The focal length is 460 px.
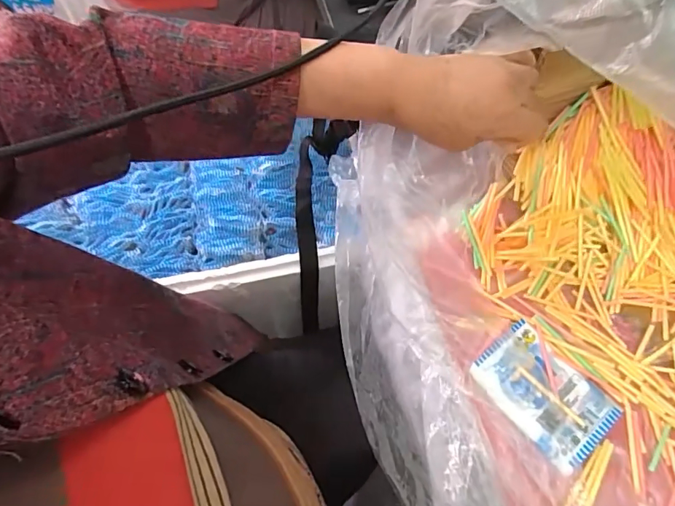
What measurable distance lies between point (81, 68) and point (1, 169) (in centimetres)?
7.5

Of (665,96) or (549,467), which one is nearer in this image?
(665,96)

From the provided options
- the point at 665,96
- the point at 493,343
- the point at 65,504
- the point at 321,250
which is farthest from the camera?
the point at 321,250

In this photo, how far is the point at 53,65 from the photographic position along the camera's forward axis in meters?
0.264

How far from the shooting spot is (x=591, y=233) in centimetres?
43.6

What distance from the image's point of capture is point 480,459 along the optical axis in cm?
34.2

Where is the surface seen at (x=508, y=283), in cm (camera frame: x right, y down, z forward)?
(16.1, 2.8, 43.3)

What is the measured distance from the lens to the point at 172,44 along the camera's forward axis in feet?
0.935

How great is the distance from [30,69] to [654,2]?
29.4 centimetres

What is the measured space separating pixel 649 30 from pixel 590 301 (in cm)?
29.0

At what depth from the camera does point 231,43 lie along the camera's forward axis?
0.981ft

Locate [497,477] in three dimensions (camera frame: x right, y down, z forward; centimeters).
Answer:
(11.7, 16.4, 33.7)

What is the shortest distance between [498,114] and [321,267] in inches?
12.81

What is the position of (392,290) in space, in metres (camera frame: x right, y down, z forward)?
(0.048, 0.033, 0.403)

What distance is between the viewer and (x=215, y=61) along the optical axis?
0.288 meters

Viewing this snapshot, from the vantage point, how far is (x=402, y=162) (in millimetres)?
433

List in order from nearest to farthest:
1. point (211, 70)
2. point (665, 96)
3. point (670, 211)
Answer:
point (665, 96), point (211, 70), point (670, 211)

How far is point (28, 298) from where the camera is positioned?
254 millimetres

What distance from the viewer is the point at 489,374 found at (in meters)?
0.376

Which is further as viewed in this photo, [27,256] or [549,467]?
[549,467]

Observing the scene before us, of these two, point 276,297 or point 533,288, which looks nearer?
point 533,288

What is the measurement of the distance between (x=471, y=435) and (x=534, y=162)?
25.6cm

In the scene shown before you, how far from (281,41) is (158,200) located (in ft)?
1.378
